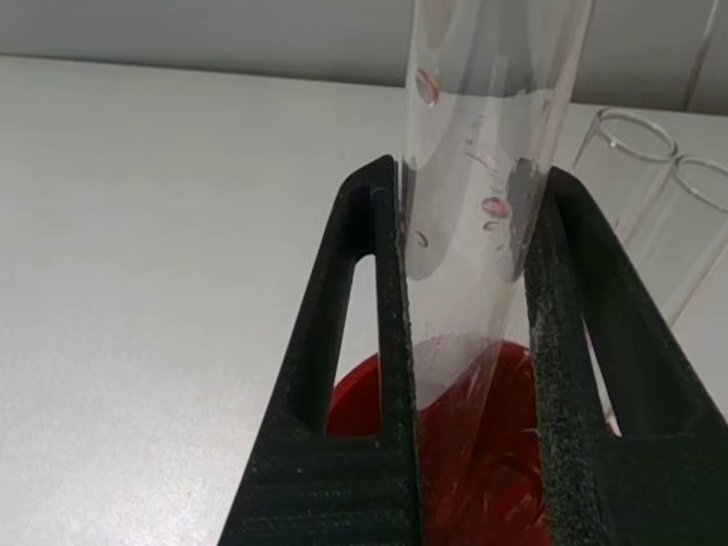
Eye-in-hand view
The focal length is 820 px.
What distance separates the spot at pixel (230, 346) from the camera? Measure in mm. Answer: The depth is 333mm.
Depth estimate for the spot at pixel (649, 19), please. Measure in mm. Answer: Roughly 325mm from the viewpoint.
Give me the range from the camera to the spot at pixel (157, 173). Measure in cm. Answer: It's 37.7cm away.
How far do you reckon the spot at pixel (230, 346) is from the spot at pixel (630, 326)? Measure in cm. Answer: Roughly 25.3cm.
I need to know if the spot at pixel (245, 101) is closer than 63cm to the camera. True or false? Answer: true
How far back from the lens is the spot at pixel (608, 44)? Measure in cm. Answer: 34.0cm or so.
